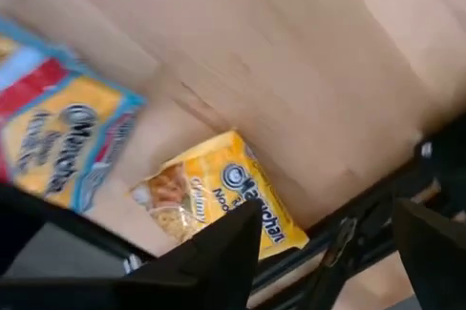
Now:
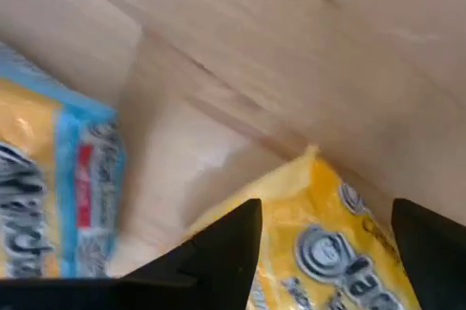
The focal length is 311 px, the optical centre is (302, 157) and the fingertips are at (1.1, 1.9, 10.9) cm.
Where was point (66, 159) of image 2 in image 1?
[111, 120]
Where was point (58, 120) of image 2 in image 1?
[120, 100]
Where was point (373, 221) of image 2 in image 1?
[257, 163]
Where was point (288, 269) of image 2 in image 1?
[216, 183]
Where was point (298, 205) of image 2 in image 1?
[224, 154]
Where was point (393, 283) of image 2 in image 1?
[265, 195]
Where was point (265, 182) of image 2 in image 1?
[209, 142]
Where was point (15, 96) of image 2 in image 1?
[101, 87]
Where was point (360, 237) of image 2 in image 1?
[251, 170]
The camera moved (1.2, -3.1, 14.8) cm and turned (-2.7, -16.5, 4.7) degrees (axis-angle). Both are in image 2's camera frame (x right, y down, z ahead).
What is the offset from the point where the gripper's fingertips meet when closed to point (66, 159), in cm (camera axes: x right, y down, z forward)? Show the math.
Same point in image 1: (111, 120)
Lens distortion: small
Without the rotation = (111, 120) rotated by (2.7, 16.5, -4.7) degrees = (215, 121)
Shift in x = 215 − 66 = 149 px
Pixels from centre = 215 − 302 = -87 px
Depth = (focal length × move right − pixels from centre × move ahead) ÷ shift = (311 × 1.2 − (-87) × 14.8) ÷ 149 = (373.2 − (-1287.6)) ÷ 149 = 1660.8 ÷ 149 = 11.1 cm
Right of the camera = (x − centre x) × depth ÷ focal length = (66 − 302) × 11.1 ÷ 311 = -8.4 cm
Down from the camera = (y − centre y) × depth ÷ focal length = (159 − 157) × 11.1 ÷ 311 = 0.1 cm
From the fingertips = (right, down, depth) − fingertips = (-8.4, 0.1, 11.1) − (1.1, 1.9, 10.9) = (-9.5, -1.8, 0.2) cm
Between the fingers? no
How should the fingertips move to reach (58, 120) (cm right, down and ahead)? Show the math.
Same point in image 1: (120, 100)
Lens distortion: small
Without the rotation = (120, 100) rotated by (2.7, 16.5, -4.7) degrees = (220, 102)
Shift in x = 220 − 58 = 162 px
Pixels from centre = 220 − 302 = -82 px
Depth = (focal length × move right − pixels from centre × move ahead) ÷ shift = (311 × 1.2 − (-82) × 14.8) ÷ 162 = (373.2 − (-1213.6)) ÷ 162 = 1586.8 ÷ 162 = 9.8 cm
Right of the camera = (x − centre x) × depth ÷ focal length = (58 − 302) × 9.8 ÷ 311 = -7.7 cm
Down from the camera = (y − centre y) × depth ÷ focal length = (120 − 157) × 9.8 ÷ 311 = -1.2 cm
From the fingertips = (right, down, depth) − fingertips = (-7.7, -1.2, 9.8) − (1.1, 1.9, 10.9) = (-8.8, -3.1, -1.1) cm
Between the fingers? no
